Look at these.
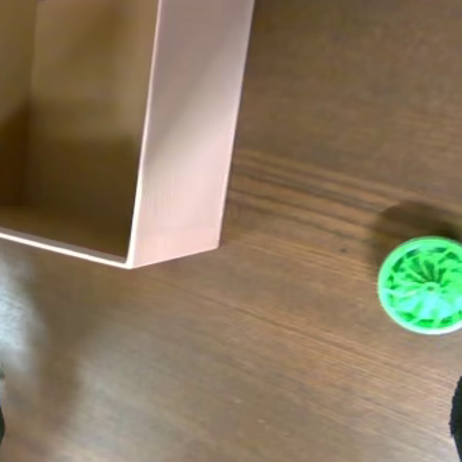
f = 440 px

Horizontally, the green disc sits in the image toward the right.
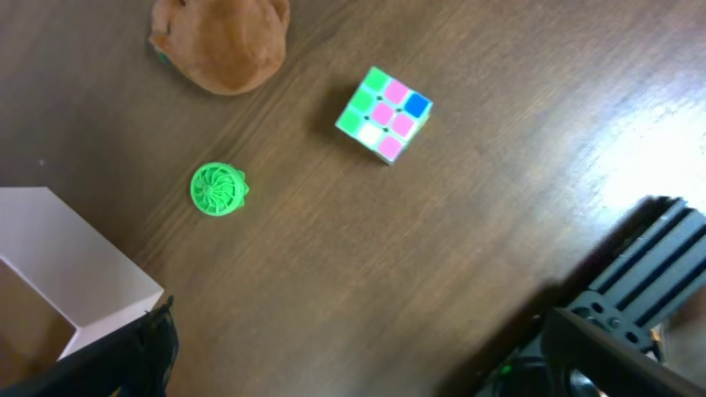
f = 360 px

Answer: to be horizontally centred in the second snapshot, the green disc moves right.
